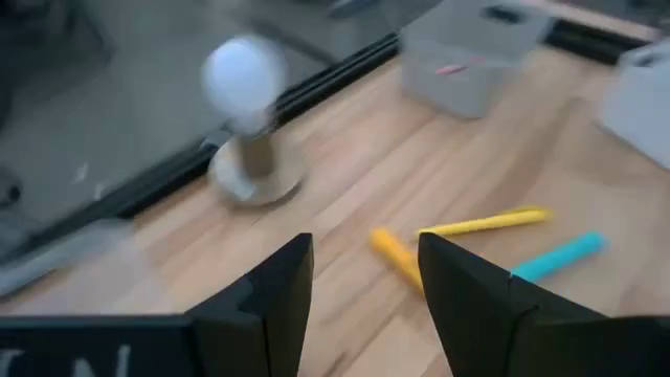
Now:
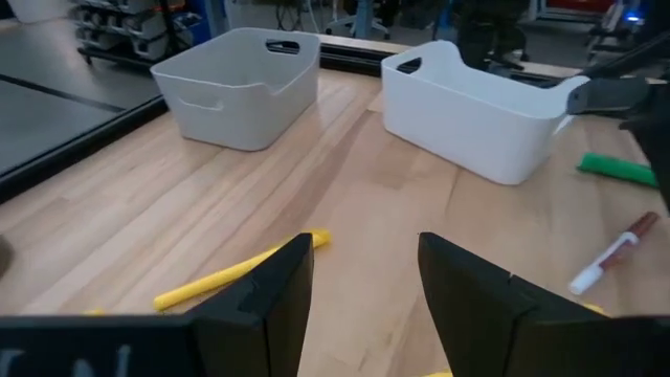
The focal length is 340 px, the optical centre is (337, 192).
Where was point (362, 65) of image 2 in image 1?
[577, 42]
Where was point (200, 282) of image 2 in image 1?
[447, 228]
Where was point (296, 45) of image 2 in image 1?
[513, 17]
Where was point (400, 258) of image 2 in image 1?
[613, 251]
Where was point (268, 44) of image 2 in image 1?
[486, 9]
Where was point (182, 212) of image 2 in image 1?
[416, 164]
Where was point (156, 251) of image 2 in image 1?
[403, 194]
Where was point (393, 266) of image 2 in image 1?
[606, 257]
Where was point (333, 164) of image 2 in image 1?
[544, 148]
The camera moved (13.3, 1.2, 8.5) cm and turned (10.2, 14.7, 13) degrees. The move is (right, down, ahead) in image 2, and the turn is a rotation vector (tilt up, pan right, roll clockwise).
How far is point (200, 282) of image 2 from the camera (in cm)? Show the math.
Match in image 1: (447, 228)
Lens distortion: small
Without the rotation = (447, 228) rotated by (-10.2, -14.7, -13) degrees = (370, 272)
Shift in x = 370 - 200 = 170 px
Pixels from centre = 370 - 337 = 33 px
Depth = (focal length · move right - pixels from centre · move ahead) / shift = (340 · 13.3 - 33 · 8.5) / 170 = (4522 - 280.5) / 170 = 4241.5 / 170 = 24.9 cm
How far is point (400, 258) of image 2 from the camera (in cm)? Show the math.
Match in image 1: (613, 251)
Lens distortion: small
Without the rotation = (613, 251) rotated by (-10.2, -14.7, -13) degrees = (508, 254)
Shift in x = 508 - 400 = 108 px
Pixels from centre = 508 - 337 = 171 px
Depth = (focal length · move right - pixels from centre · move ahead) / shift = (340 · 13.3 - 171 · 8.5) / 108 = (4522 - 1453.5) / 108 = 3068.5 / 108 = 28.4 cm
